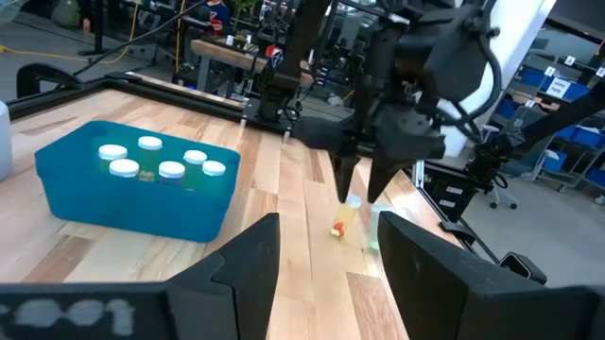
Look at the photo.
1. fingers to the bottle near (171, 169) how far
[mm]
I estimate 278 millimeters.
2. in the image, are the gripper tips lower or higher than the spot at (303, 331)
The gripper tips are higher in the image.
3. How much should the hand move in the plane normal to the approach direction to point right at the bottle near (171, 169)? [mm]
Aligning the claw with the bottle near (171, 169) in gripper coordinates takes 158 millimeters to the left and 56 millimeters down.
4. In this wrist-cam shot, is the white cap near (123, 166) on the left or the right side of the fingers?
It's left for the white cap near (123, 166).
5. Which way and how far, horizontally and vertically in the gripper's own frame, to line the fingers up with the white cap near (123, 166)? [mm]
You'd move 198 millimeters to the left and 46 millimeters down.
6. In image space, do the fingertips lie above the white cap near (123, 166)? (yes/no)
No.
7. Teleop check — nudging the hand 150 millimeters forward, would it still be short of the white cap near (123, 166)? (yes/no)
yes
